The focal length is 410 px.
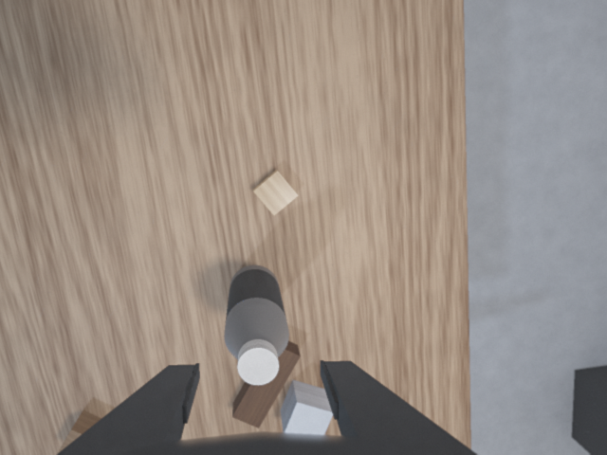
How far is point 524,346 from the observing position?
5.053 ft

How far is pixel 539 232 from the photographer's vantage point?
4.761 ft

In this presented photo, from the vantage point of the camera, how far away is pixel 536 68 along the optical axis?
1.330 metres

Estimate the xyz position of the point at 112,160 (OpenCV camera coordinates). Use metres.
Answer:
(-0.196, -0.069, 0.399)

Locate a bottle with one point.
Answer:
[256,323]

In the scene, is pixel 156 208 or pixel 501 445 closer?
pixel 156 208

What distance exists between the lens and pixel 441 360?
499 mm

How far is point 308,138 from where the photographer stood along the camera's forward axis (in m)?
0.422

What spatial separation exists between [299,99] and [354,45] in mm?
74

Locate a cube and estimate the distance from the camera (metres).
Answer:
(305,409), 0.440 metres

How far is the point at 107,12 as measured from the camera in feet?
1.216

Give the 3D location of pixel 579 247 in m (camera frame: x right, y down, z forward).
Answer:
(0.936, 0.070, 1.483)

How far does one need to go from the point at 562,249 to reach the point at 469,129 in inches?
21.42

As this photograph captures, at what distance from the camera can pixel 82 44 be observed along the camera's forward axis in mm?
373

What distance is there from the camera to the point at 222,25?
0.388m

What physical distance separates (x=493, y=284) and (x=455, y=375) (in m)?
1.074

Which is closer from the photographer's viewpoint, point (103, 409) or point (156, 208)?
point (156, 208)

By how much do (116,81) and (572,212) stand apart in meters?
1.522

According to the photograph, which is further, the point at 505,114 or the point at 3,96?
the point at 505,114

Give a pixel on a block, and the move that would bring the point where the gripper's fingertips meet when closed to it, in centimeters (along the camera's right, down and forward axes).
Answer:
(275, 192), offset (-1.7, -7.6, 29.8)
